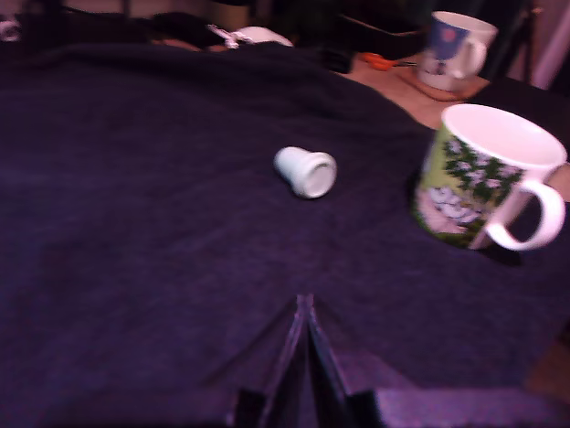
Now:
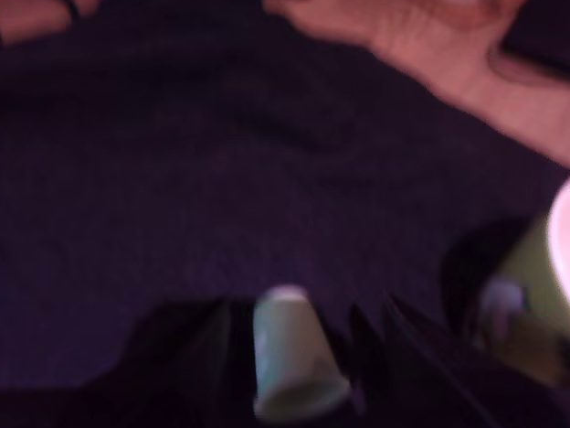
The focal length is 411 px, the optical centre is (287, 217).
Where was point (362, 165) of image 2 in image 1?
[371, 132]
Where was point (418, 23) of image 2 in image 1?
[412, 94]
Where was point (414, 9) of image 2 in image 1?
[409, 87]
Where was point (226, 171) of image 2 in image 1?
[299, 124]
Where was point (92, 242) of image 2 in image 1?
[231, 136]
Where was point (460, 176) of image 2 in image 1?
[423, 143]
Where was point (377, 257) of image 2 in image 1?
[375, 168]
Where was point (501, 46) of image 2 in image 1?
hidden
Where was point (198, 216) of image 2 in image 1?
[283, 137]
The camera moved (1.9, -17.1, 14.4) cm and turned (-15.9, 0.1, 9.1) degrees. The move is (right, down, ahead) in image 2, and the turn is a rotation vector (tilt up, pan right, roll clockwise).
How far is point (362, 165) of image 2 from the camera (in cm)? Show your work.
Same point in image 1: (371, 132)
Lens distortion: small
With the camera's turn undone = (371, 132) rotated by (15.9, -0.1, -9.1) degrees = (354, -11)
Parallax in y = -11 - 165 = -176 px
Pixels from centre = -11 - 217 = -228 px
Depth = (focal length * move down - pixels from centre * move ahead) / parallax = (411 * (-17.1) - (-228) * 14.4) / (-176) = (-7028.1 - (-3283.2)) / (-176) = -3744.9 / (-176) = 21.3 cm
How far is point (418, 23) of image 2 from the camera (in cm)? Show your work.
Same point in image 1: (412, 94)
Lens distortion: small
With the camera's turn undone = (412, 94) rotated by (15.9, -0.1, -9.1) degrees = (395, -67)
Parallax in y = -67 - 23 = -90 px
Pixels from centre = -67 - 217 = -284 px
Depth = (focal length * move down - pixels from centre * move ahead) / parallax = (411 * (-17.1) - (-284) * 14.4) / (-90) = (-7028.1 - (-4089.6)) / (-90) = -2938.5 / (-90) = 32.6 cm
